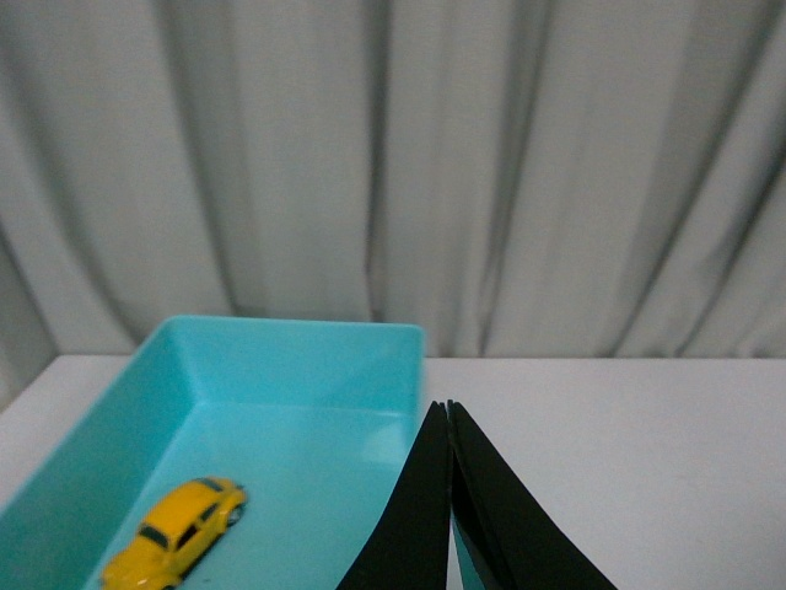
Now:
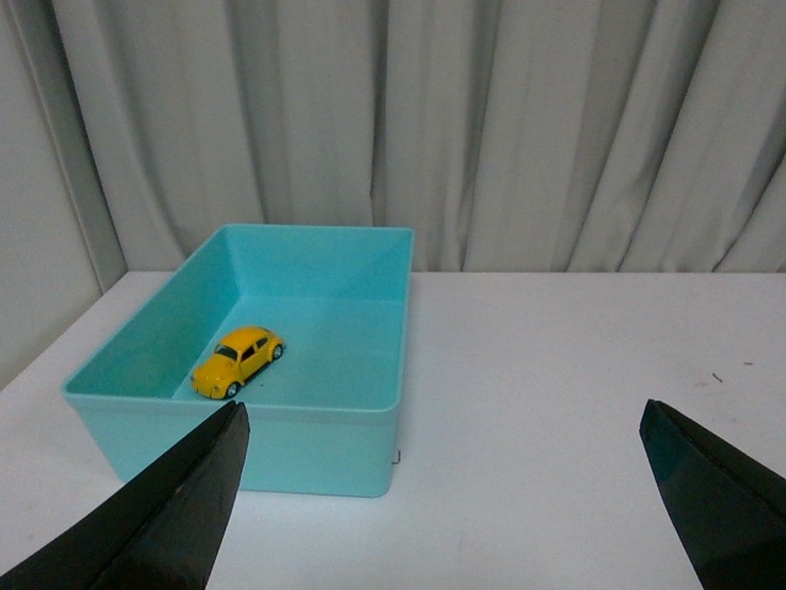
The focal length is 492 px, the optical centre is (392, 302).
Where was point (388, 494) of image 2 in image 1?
hidden
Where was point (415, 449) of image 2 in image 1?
hidden
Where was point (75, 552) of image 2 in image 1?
on the gripper
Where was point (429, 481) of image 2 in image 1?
hidden
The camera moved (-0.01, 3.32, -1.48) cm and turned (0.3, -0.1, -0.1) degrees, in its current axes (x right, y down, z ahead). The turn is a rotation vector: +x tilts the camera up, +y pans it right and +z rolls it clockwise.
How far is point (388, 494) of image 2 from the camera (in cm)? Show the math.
In image 1: hidden, so can't triangulate
Estimated depth: about 38.6 cm
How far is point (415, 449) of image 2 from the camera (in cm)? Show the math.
In image 1: hidden, so can't triangulate
Estimated depth: about 42.5 cm
